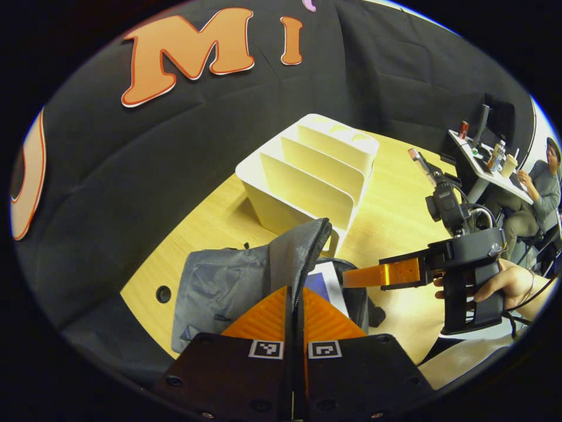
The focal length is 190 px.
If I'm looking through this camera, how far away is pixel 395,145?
Somewhere near 69.4 centimetres.
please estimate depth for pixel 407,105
About 78.0 centimetres from the camera.
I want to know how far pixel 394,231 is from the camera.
The depth is 43.2 centimetres.
